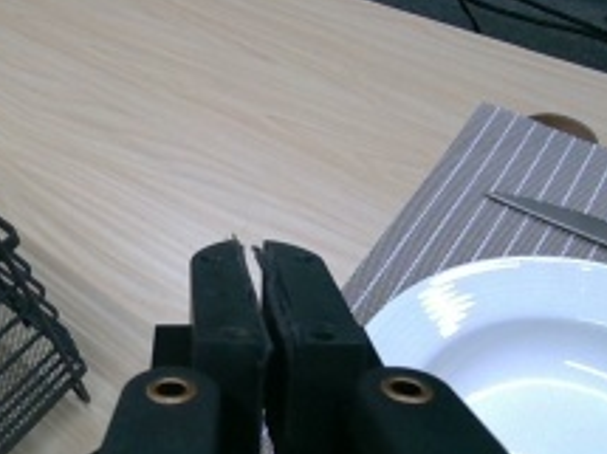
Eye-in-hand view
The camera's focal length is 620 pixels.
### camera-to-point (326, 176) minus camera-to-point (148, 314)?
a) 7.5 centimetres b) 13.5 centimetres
a) 7.5 centimetres

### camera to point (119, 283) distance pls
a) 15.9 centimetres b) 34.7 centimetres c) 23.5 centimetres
b) 34.7 centimetres

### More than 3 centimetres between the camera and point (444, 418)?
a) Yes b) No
a) Yes

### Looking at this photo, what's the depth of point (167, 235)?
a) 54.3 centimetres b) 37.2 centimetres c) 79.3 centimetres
b) 37.2 centimetres

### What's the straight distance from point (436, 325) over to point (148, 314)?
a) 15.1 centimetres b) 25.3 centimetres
a) 15.1 centimetres

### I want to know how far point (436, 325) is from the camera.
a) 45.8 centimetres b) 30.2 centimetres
b) 30.2 centimetres

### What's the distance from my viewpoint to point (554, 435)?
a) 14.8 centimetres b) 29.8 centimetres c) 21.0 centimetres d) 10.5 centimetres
b) 29.8 centimetres

